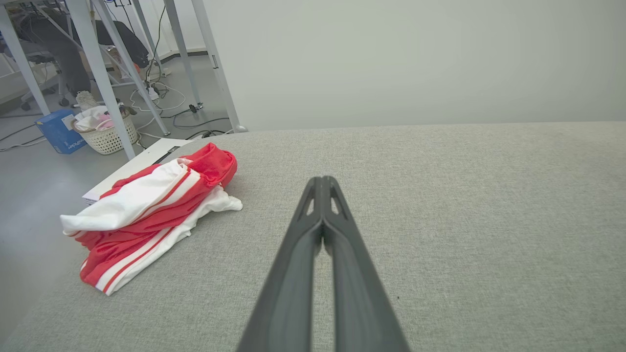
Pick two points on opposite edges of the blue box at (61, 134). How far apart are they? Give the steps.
Real size ≈ 21.4 cm
Edges: (51, 113), (71, 152)
Apparent size = √((71 - 51)² + (152 - 113)²) = 44 px
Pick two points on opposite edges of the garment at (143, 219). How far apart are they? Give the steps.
Real size ≈ 17.7 cm
Edges: (89, 252), (236, 164)
Apparent size = √((236 - 89)² + (252 - 164)²) = 171 px
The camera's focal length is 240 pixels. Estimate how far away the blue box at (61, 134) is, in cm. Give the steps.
Depth = focal length × real size / apparent size = 240 × 21.4 / 44 = 116.7 cm
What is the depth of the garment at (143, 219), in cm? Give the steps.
Depth = focal length × real size / apparent size = 240 × 17.7 / 171 = 24.8 cm
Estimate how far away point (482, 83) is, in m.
0.574
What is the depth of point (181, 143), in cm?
85.7
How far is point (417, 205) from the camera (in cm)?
27.7
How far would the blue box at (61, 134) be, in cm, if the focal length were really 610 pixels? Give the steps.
Depth = focal length × real size / apparent size = 610 × 21.4 / 44 = 296.7 cm
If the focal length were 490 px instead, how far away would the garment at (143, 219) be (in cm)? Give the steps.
Depth = focal length × real size / apparent size = 490 × 17.7 / 171 = 50.7 cm
